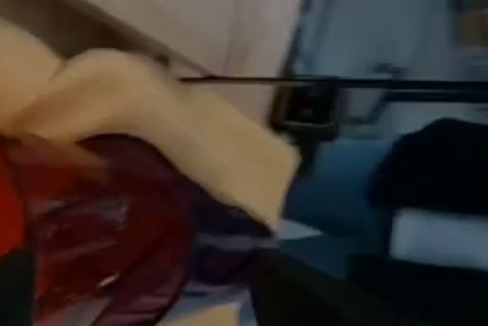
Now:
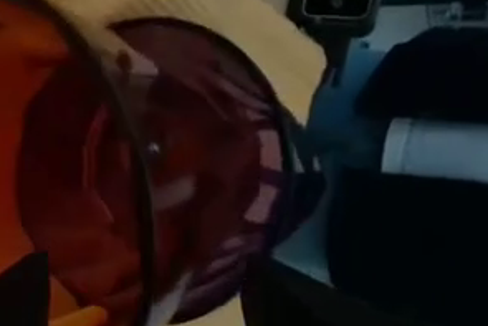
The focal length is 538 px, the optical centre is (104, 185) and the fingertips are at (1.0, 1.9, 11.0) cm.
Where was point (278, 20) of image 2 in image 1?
[254, 127]
